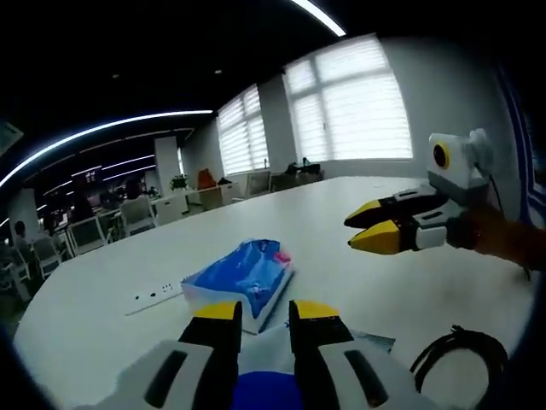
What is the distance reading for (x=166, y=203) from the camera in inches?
109.65

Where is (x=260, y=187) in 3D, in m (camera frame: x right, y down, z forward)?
(-0.156, -0.439, 2.812)

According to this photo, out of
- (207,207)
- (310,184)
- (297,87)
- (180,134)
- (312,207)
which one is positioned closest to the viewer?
(312,207)

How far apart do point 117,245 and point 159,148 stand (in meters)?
5.495

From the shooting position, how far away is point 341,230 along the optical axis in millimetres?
409

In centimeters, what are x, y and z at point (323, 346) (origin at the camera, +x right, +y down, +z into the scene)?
(2.2, 5.4, 5.8)

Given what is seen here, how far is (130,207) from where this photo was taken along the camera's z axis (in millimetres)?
2136

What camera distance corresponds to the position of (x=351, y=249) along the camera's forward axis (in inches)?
12.30

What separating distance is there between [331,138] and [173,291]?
8.746 feet

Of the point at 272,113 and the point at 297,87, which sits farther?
the point at 272,113

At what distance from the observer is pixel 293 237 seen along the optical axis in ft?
1.372

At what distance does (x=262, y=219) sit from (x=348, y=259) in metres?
0.368

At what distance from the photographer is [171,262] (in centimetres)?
36.0

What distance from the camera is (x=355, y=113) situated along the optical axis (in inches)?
75.37

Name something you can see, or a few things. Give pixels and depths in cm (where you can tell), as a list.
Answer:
- counter (333, 278): 24.4 cm
- blue tissue pack (241, 280): 18.0 cm
- coiled black cable (461, 359)
- flat power outlet panel (155, 296): 23.5 cm

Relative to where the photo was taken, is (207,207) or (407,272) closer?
(407,272)

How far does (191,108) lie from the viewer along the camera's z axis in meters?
3.716

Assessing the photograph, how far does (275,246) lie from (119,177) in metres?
6.232
